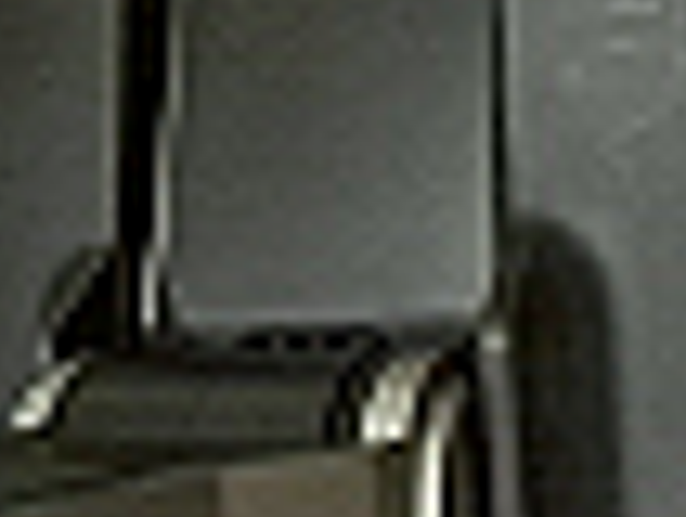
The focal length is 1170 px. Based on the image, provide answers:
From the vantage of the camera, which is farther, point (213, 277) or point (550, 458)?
point (213, 277)

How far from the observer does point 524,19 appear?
0.498 m

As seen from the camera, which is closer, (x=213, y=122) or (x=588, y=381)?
(x=588, y=381)

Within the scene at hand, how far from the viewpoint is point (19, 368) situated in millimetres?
579

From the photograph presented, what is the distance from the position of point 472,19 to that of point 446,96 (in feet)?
0.126

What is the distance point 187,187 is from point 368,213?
4.03 inches

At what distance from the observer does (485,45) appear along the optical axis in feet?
1.784

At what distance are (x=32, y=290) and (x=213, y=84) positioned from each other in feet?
0.467

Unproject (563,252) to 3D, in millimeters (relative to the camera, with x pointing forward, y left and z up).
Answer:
(476, -83, 3)

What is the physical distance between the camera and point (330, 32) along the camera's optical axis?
1.910ft

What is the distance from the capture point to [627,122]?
47.7cm

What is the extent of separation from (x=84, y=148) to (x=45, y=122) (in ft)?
0.103

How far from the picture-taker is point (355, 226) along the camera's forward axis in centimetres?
55.2

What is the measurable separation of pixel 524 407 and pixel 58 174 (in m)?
0.264

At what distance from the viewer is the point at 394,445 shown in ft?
1.308

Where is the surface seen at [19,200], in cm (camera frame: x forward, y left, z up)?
(59.6, 16.9, 3.0)

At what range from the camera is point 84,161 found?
582mm

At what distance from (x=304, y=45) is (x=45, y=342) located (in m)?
0.197

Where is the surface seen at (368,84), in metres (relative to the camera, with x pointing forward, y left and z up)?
(0.565, -0.011, 0.084)

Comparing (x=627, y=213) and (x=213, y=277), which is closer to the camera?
(x=627, y=213)

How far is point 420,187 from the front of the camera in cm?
54.1
